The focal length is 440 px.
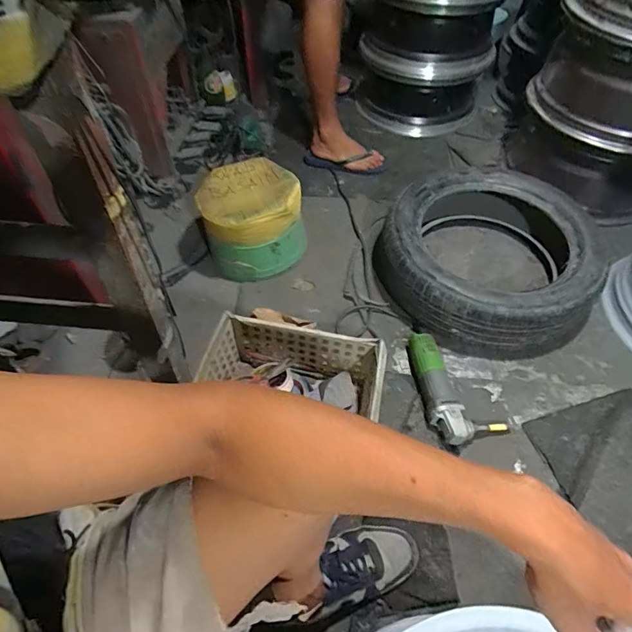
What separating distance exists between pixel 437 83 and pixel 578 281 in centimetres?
96.8

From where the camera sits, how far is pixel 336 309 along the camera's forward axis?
3.443 ft

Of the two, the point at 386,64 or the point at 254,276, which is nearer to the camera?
the point at 254,276

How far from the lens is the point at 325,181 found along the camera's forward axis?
1.388 m

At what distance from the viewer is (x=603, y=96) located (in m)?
1.077

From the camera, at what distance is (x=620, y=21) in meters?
0.953

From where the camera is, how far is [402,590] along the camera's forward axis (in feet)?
2.312

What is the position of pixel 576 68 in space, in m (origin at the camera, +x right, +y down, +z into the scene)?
(0.646, -0.614, 1.081)

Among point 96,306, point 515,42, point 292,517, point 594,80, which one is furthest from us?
point 515,42

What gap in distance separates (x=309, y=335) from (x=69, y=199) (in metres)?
0.487

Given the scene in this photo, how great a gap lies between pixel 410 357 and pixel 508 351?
215 mm

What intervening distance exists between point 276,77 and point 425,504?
2159mm

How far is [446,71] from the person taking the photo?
4.918 ft

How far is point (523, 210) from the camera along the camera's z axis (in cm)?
120.9

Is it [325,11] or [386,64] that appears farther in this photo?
[386,64]

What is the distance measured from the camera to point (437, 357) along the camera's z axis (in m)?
0.898

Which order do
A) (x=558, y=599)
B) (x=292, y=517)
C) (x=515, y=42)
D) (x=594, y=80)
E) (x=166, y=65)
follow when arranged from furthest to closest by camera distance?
(x=515, y=42)
(x=166, y=65)
(x=594, y=80)
(x=292, y=517)
(x=558, y=599)

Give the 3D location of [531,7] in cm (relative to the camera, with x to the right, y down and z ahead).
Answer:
(78.0, -111.8, 157.8)

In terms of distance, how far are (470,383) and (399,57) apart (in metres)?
1.176

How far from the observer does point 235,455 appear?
0.290 metres

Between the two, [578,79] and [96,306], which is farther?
[578,79]

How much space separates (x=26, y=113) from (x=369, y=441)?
0.408 m

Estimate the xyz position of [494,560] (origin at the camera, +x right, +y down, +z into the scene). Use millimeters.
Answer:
(300, 411, 732)
